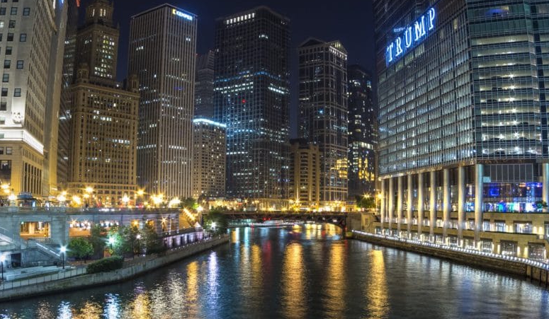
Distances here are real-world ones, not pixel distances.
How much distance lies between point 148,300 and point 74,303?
869 centimetres

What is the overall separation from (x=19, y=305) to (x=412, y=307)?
45774 mm

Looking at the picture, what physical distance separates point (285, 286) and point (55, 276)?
3222cm

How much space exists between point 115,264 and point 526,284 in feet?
208

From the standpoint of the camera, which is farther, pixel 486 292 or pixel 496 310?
pixel 486 292

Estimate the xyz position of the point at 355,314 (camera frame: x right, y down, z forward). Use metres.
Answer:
(9.34, 17.81, 57.61)

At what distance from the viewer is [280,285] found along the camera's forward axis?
76.6 m

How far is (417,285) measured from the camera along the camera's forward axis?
78.2 meters

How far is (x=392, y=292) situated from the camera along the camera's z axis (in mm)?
71736

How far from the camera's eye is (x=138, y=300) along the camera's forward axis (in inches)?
2464

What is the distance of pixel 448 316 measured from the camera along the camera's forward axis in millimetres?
56766

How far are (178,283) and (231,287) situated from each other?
9478 millimetres

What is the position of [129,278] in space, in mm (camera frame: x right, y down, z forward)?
(-22512, 18459, 77712)

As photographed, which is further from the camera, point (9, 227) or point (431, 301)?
point (9, 227)

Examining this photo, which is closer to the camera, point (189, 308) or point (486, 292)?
point (189, 308)

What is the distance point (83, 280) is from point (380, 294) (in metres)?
40.6

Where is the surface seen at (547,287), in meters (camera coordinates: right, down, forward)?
(41.23, 19.36, 76.14)

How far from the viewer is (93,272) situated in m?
71.0

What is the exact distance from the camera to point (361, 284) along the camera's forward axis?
78.2 meters

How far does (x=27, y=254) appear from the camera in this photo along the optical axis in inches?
2909

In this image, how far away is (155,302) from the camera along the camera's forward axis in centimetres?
6223
